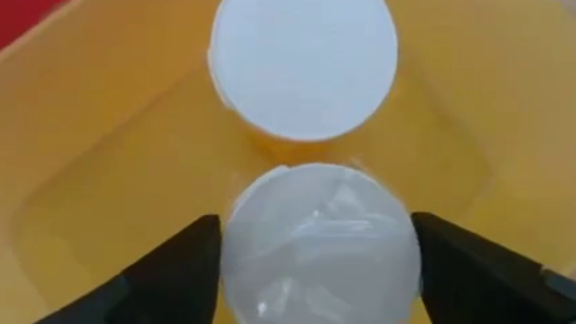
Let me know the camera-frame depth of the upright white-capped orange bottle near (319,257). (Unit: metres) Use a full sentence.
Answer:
From where the picture was taken, the upright white-capped orange bottle near (319,257) is about 0.095 meters away.
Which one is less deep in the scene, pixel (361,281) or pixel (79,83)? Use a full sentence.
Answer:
Pixel (361,281) and pixel (79,83) differ in depth, and the closer of them is pixel (361,281).
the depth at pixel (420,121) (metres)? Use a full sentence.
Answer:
Seen from the camera, pixel (420,121) lies at a depth of 0.170 meters.
